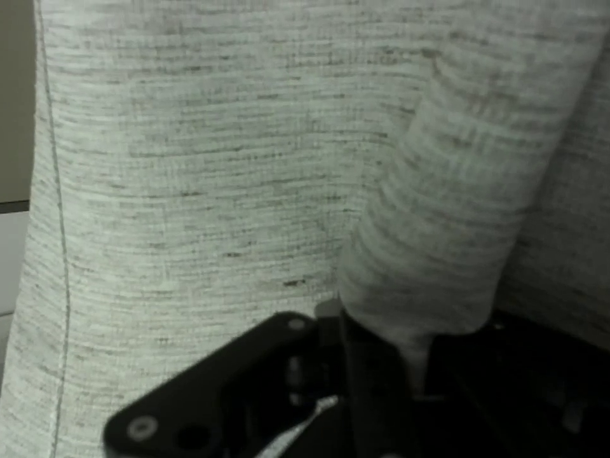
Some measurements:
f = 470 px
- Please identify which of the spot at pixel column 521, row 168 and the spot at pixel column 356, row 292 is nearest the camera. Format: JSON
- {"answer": "spot at pixel column 521, row 168"}
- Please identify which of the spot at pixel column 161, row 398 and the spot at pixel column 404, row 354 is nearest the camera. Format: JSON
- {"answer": "spot at pixel column 161, row 398"}
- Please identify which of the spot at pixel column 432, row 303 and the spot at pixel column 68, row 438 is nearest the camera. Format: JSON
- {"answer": "spot at pixel column 432, row 303"}
